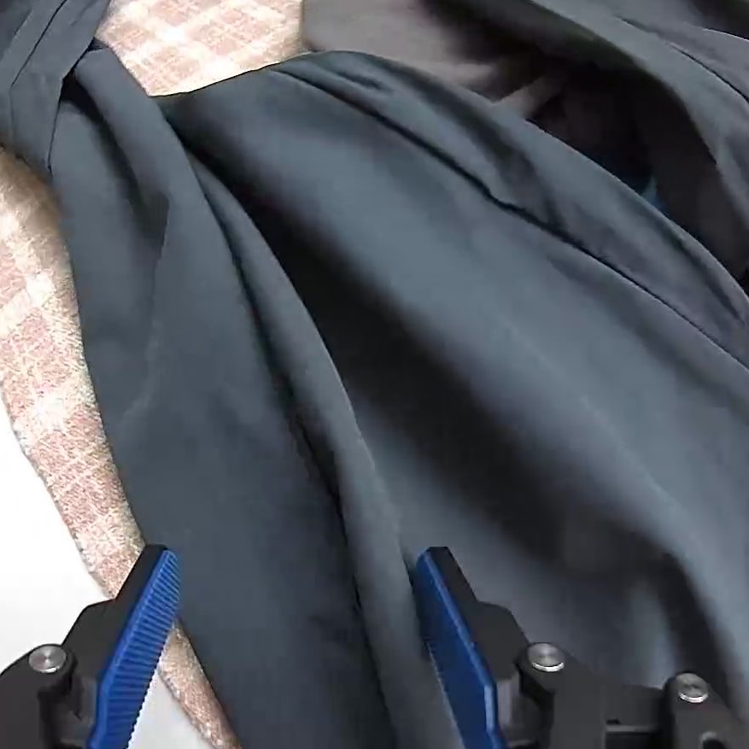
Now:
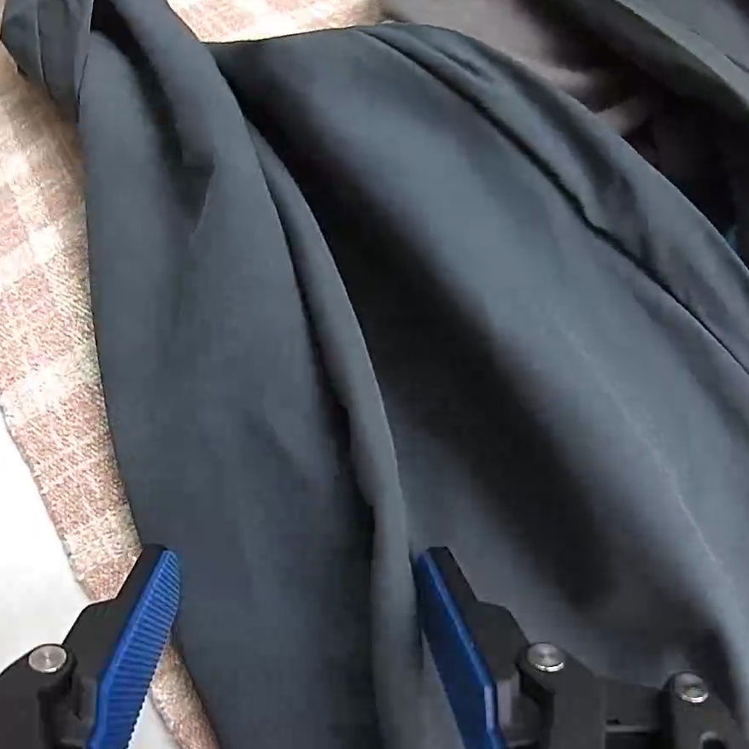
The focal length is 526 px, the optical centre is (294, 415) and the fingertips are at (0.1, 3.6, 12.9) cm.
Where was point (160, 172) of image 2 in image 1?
[126, 216]
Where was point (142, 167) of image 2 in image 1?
[110, 213]
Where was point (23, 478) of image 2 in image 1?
[38, 489]
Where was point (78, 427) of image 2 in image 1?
[80, 440]
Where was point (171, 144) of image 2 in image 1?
[132, 191]
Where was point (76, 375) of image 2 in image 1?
[75, 397]
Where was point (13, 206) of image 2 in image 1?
[10, 259]
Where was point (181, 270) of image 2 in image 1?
[151, 297]
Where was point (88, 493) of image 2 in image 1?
[93, 495]
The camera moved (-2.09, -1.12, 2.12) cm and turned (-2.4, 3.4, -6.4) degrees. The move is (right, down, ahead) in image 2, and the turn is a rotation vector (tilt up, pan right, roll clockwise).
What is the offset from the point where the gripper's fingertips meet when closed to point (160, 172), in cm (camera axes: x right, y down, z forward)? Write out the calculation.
Same point in image 1: (126, 216)
Lens distortion: large, but it mostly cancels out here
Corrected for the turn = (126, 216) rotated by (2.4, -3.4, 6.4) degrees = (113, 166)
Disparity in x = 113 − 160 = -47 px
Pixels from centre = 113 − 294 = -181 px
Depth = (focal length × move right − pixels from centre × move ahead) ÷ disparity = (526 × (-2.09) − (-181) × 2.12) ÷ (-47) = (-1099.34 − (-383.72)) ÷ (-47) = -715.62 ÷ (-47) = 15.2 cm
Right of the camera ≈ -4.3 cm
Down from the camera ≈ -7.8 cm
Offset = (right, down, depth) − fingertips = (-4.3, -7.8, 15.2) − (0.1, 3.6, 12.9) = (-4.4, -11.4, 2.3) cm
Would closing now pinch that exact spot? no
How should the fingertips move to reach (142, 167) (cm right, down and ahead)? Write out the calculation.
Same point in image 1: (110, 213)
Lens distortion: large, but it mostly cancels out here
Corrected for the turn = (110, 213) rotated by (2.4, -3.4, 6.4) degrees = (97, 161)
Disparity in x = 97 − 142 = -45 px
Pixels from centre = 97 − 294 = -197 px
Depth = (focal length × move right − pixels from centre × move ahead) ÷ disparity = (526 × (-2.09) − (-197) × 2.12) ÷ (-45) = (-1099.34 − (-417.64)) ÷ (-45) = -681.7 ÷ (-45) = 15.1 cm
Right of the camera ≈ -5.0 cm
Down from the camera ≈ -7.9 cm
Offset = (right, down, depth) − fingertips = (-5.0, -7.9, 15.1) − (0.1, 3.6, 12.9) = (-5.1, -11.5, 2.2) cm
Would closing now pinch that exact spot? no
